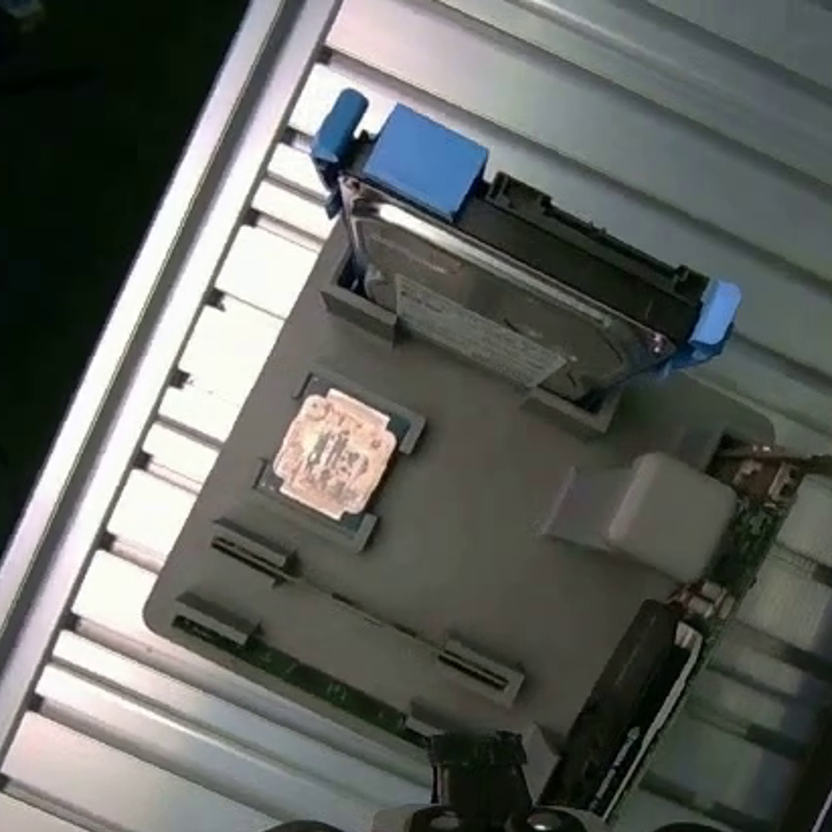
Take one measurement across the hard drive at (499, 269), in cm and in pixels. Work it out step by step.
Physical span ≈ 11.2 cm
Opposite edges: (320, 171), (679, 368)
Span in the image = √((679 − 320)² + (368 − 171)²) = 409 px
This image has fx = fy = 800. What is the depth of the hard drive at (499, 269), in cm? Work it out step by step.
Depth = focal length × physical span ÷ span in the image = 800 × 11.2 ÷ 409 = 21.9 cm
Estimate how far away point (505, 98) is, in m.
0.354
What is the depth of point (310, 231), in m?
0.353
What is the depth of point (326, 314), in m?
0.347
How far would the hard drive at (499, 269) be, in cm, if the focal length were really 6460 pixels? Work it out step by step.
Depth = focal length × physical span ÷ span in the image = 6460 × 11.2 ÷ 409 = 176.9 cm
